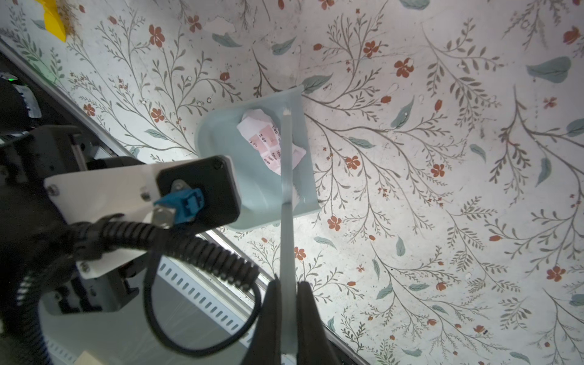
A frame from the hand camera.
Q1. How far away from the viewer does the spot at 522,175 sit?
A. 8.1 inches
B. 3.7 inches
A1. A

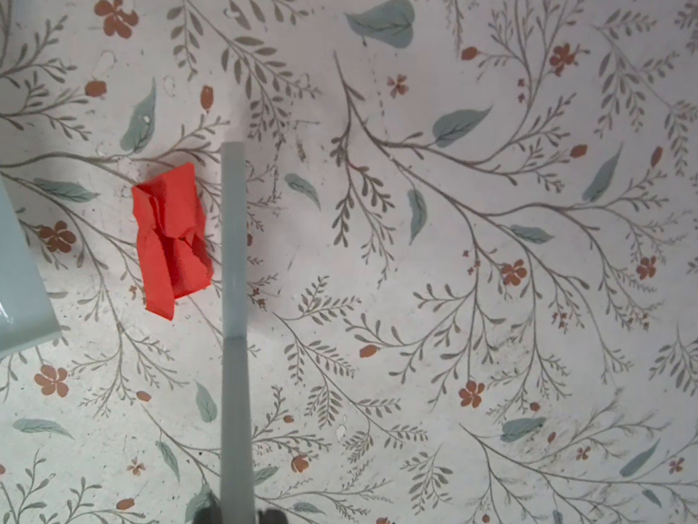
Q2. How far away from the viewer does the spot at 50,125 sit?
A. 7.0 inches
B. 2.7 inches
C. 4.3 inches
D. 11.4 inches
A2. A

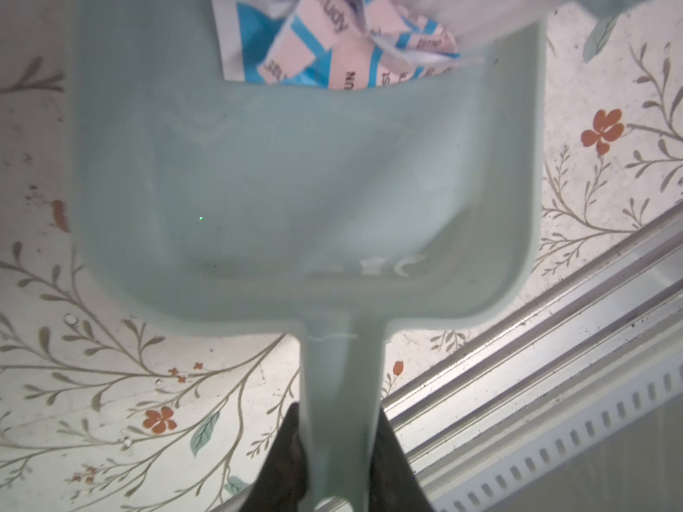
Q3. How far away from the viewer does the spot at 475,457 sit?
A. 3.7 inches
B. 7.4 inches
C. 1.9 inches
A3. B

